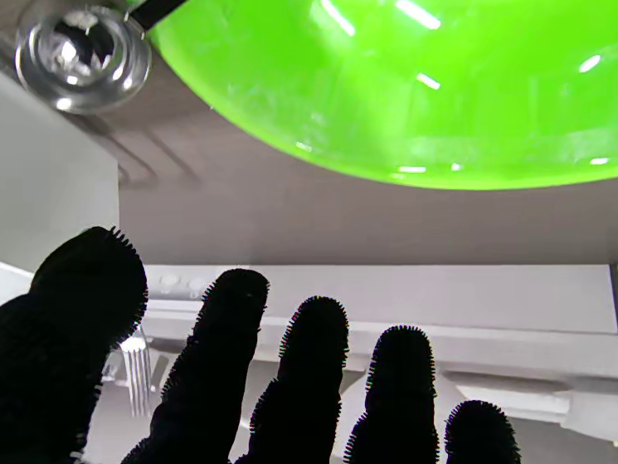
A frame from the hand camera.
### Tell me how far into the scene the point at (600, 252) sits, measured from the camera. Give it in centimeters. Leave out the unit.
36.0

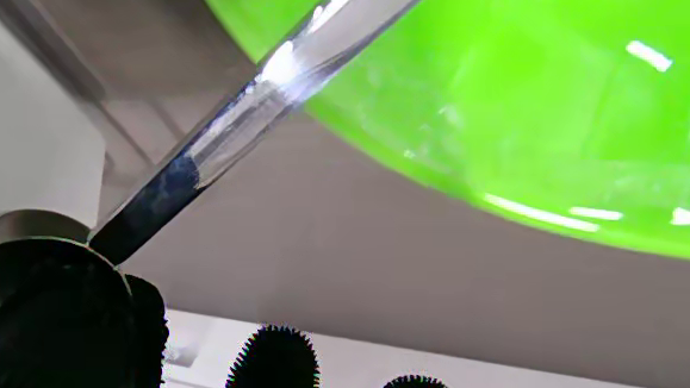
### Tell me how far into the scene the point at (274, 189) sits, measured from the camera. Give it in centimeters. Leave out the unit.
28.7

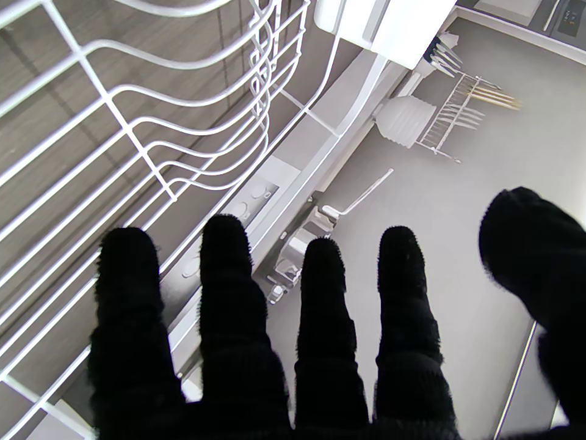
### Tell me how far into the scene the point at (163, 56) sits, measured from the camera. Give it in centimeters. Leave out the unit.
20.4

